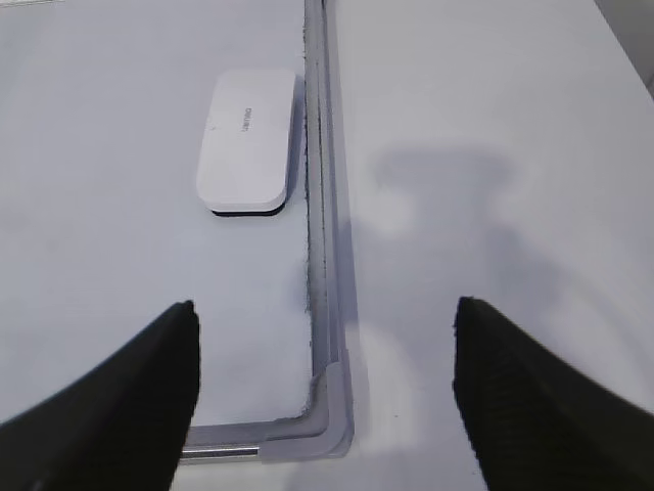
larger camera distance pixel 337,243 or pixel 395,414	Pixel 337,243
front-most of pixel 323,294, pixel 502,330	Pixel 502,330
3D dist pixel 337,243 to pixel 604,198	19.2 cm
viewer distance to pixel 484,190	36.8 cm
Euclidean pixel 502,270–pixel 395,414	11.8 cm
distance pixel 502,330 to pixel 484,190	28.5 cm
